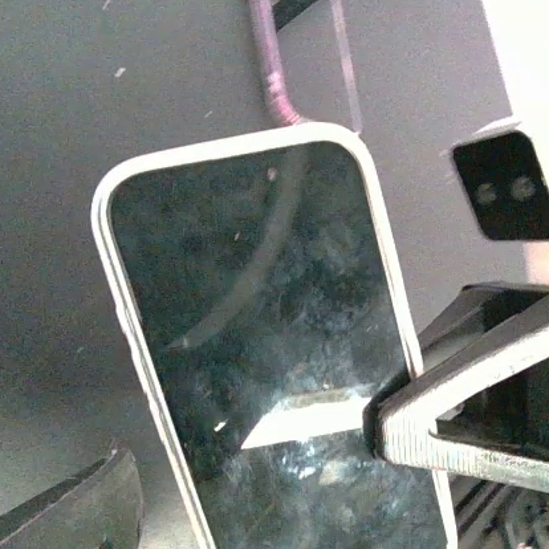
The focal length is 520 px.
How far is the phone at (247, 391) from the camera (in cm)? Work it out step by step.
Physical size ≈ 7.7 cm
Endpoints: (153, 415), (417, 351)
Size in the image = sqrt((417 - 153)^2 + (415 - 351)^2) = 272 px
Depth = focal length * physical size / size in the image = 520 * 7.7 / 272 = 14.7 cm
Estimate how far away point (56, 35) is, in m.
0.209
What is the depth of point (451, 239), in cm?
45.3
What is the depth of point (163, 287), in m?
0.126
